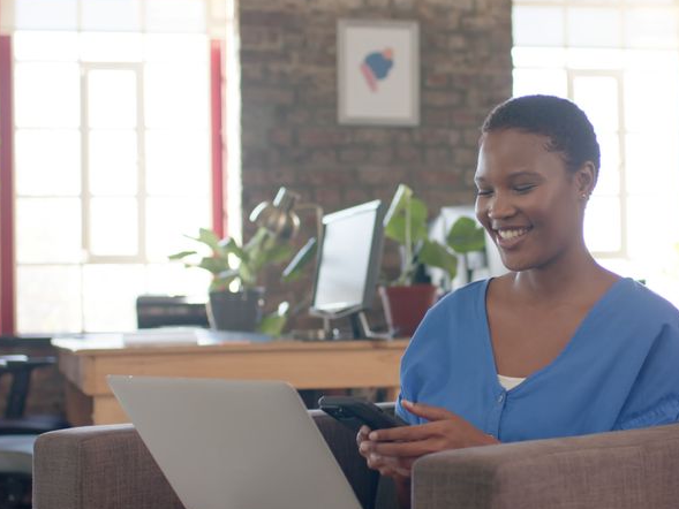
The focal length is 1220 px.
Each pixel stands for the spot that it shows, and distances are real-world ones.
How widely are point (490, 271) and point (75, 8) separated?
106 inches

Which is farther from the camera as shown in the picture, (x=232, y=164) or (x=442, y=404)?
(x=232, y=164)

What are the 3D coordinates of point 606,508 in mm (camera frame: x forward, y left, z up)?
(1398, -312, -296)

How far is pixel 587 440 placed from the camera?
1.44m

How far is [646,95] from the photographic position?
19.2ft

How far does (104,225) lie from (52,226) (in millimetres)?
225

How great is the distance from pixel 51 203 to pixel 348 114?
4.52 feet

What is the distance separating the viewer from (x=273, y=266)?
5336mm

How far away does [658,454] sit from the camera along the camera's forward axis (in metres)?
1.46

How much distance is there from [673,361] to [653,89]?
14.7 ft

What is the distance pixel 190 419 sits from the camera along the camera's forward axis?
1606 millimetres

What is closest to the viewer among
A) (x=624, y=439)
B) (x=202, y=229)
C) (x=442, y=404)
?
(x=624, y=439)

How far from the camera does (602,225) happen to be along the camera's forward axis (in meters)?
5.82

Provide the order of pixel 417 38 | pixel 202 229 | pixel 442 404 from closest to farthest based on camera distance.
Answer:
1. pixel 442 404
2. pixel 202 229
3. pixel 417 38

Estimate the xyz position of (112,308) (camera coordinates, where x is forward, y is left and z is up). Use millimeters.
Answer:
(5457, 1006, -239)

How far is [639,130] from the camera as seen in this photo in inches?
231

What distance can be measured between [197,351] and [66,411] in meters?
2.27

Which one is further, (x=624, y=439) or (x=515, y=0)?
(x=515, y=0)

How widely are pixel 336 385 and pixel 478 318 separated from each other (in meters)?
1.48

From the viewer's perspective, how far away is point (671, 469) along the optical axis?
4.82 ft

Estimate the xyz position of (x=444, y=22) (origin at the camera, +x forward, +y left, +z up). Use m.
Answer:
(5.47, -0.47, 1.04)

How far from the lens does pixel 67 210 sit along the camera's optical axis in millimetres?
5472

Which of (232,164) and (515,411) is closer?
(515,411)
